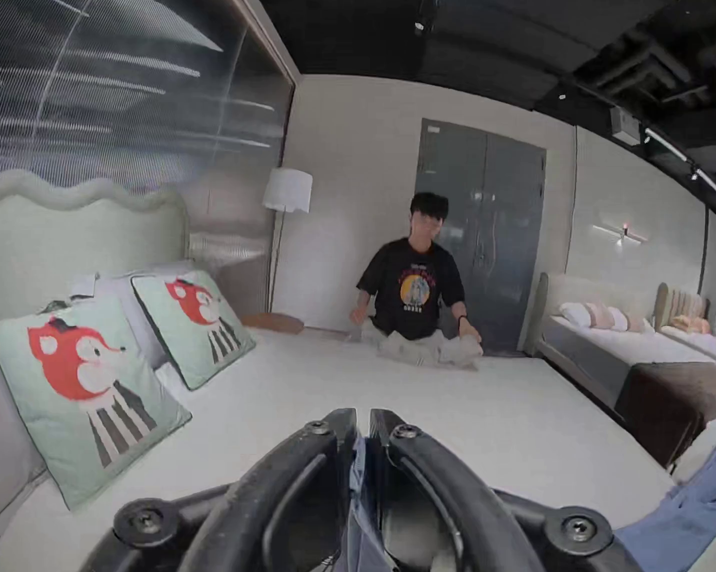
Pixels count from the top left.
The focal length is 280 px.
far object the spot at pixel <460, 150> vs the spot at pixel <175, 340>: the spot at pixel <460, 150>
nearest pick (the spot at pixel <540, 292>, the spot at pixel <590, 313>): the spot at pixel <590, 313>
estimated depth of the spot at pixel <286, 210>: 2.11 metres
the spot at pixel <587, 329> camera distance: 2.06 metres
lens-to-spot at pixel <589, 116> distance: 2.33 metres
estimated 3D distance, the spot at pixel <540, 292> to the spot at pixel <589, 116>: 2.41 metres
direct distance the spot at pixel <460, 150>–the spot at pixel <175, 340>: 2.90 metres
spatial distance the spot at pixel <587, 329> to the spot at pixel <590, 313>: 0.27 metres
